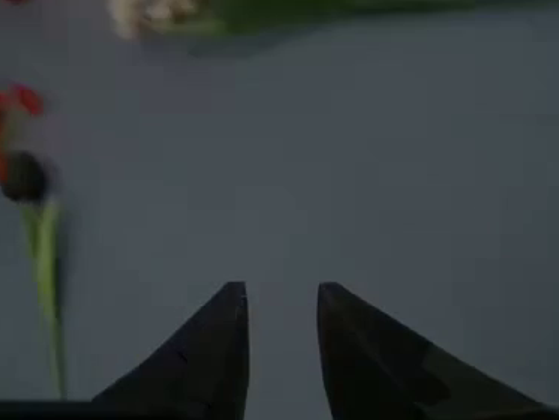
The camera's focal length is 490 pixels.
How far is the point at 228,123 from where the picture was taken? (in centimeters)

34.1 cm

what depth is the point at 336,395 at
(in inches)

3.6 in

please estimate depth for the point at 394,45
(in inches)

11.7 in

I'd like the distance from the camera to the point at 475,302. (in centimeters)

25.0 cm

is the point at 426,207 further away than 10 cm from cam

Yes

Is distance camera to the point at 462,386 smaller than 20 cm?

Yes

